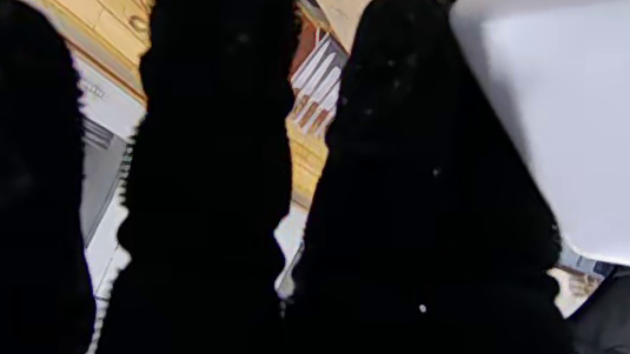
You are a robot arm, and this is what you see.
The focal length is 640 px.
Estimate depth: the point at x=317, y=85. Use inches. 38.5 in, roughly.
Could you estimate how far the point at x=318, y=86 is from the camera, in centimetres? The depth is 98.2 cm.
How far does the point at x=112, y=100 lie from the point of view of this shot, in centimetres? Somewhere near 66.6 cm.
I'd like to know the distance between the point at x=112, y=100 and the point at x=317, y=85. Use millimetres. 385 mm
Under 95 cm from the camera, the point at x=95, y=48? Yep.
